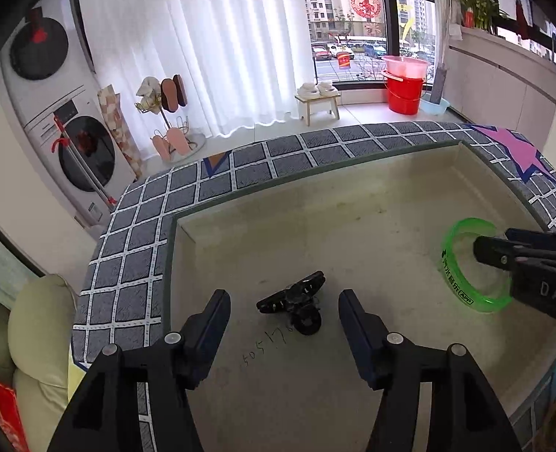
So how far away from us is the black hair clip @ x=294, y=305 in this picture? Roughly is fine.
around 12cm
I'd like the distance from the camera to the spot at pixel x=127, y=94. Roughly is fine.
around 125cm
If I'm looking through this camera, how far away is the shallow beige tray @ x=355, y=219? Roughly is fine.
around 17cm
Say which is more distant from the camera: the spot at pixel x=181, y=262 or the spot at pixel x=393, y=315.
the spot at pixel x=181, y=262
